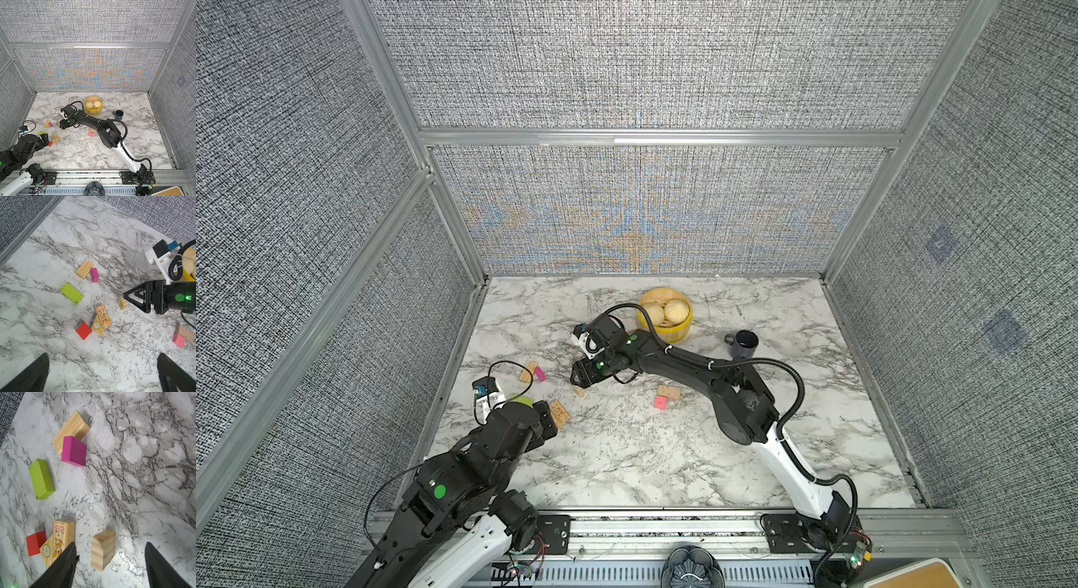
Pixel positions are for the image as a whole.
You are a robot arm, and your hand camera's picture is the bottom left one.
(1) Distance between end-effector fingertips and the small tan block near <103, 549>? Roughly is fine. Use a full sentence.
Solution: The straight-line distance between the gripper tips and the small tan block near <103, 549> is 2 cm.
